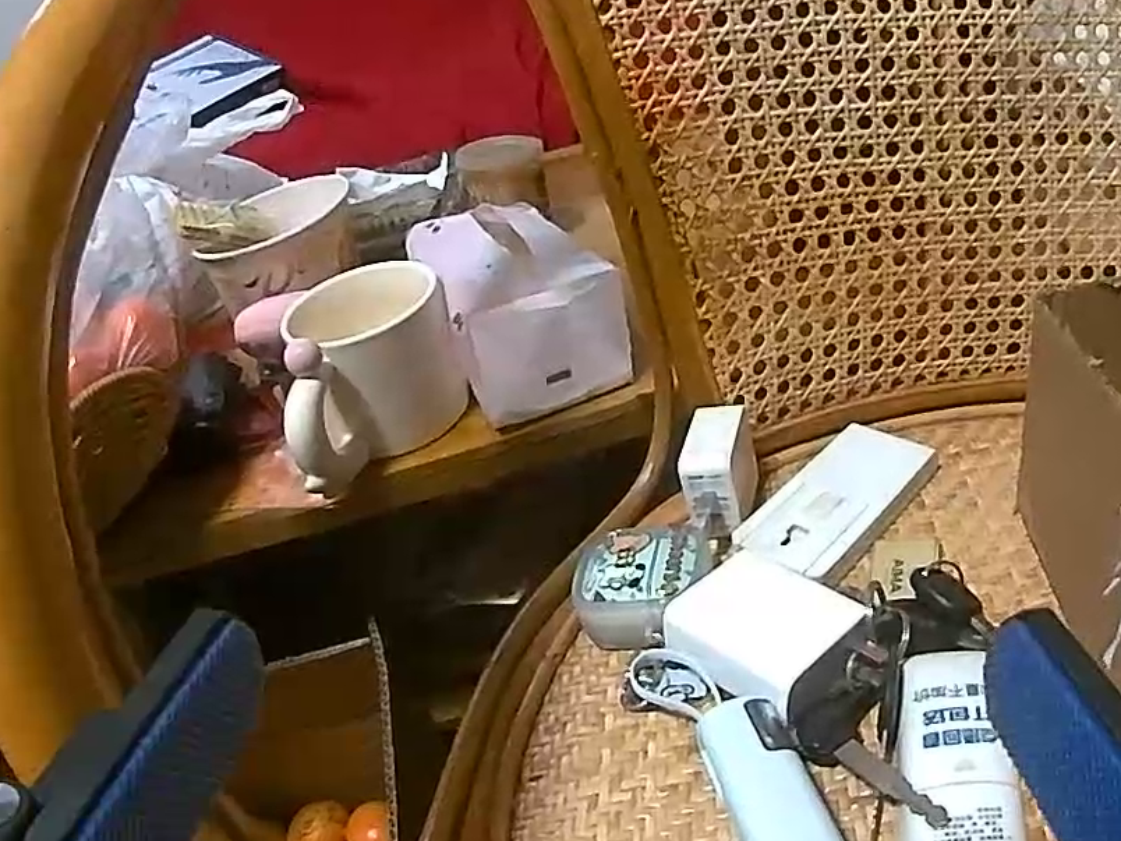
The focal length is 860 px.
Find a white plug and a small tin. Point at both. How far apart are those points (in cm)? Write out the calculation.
White plug: at (720, 463), depth ≈ 38.0 cm
Small tin: at (626, 582), depth ≈ 34.7 cm
Difference in the image plane ≈ 6.2 cm
Depth difference = 38.0 - 34.7 = 3.3 cm
Straight-line distance = √(difference in the image plane² + depth difference²) = √(6.2² + 3.3²) = 7.0 cm
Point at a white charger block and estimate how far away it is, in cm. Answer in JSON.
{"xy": [763, 619], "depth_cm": 31.1}
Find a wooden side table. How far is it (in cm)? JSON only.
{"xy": [359, 476], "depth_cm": 48.8}
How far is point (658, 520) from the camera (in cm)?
42.9
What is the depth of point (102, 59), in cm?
19.5
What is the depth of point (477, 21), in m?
1.58
